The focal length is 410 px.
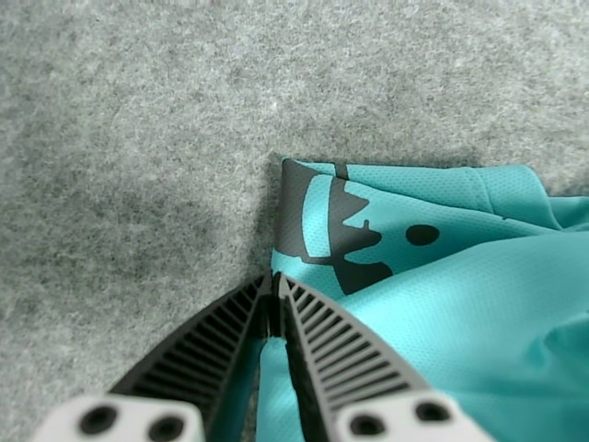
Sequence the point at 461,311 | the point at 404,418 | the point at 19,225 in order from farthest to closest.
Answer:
the point at 19,225
the point at 461,311
the point at 404,418

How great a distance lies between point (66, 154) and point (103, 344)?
72 millimetres

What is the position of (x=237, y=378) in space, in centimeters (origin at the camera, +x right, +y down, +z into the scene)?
(-1.2, 3.4, 9.1)

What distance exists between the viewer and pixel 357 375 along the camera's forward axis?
80mm

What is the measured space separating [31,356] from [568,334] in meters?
0.185

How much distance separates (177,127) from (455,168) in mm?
105

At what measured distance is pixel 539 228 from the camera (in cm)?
14.2

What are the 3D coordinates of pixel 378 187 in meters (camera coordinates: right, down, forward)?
(0.031, -0.012, 0.153)

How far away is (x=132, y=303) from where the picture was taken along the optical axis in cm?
15.4

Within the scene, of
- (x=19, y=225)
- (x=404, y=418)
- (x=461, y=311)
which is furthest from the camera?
(x=19, y=225)

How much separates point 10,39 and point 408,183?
161 millimetres

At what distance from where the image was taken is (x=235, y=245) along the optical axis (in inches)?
6.19

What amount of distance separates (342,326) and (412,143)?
9.5cm

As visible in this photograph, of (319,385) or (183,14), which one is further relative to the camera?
(183,14)

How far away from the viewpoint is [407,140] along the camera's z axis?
16.3 centimetres

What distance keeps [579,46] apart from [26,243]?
231 mm

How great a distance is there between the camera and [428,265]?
0.136 m

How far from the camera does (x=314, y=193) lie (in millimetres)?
145

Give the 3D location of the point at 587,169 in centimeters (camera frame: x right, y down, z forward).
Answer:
(11.7, -2.1, 16.6)

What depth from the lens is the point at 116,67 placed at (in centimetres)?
16.1

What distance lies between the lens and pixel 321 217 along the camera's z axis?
0.145 m

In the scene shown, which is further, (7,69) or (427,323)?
(7,69)

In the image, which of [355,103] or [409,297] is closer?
[409,297]
